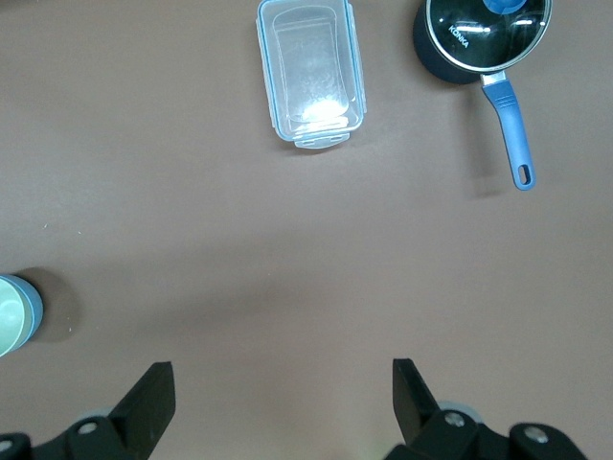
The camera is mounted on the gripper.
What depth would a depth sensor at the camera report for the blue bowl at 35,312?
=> ~62.3 cm
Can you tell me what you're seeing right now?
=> I see a lidded pan with a blue handle, a clear rectangular container with a lid, and part of a round blue and pale green cup or bowl, with my black gripper fingers at the bottom.
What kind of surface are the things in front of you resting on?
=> A plain, smooth grey-brown surface
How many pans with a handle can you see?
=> I can see one pan with a handle.
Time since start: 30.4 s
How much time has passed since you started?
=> 30.4 seconds
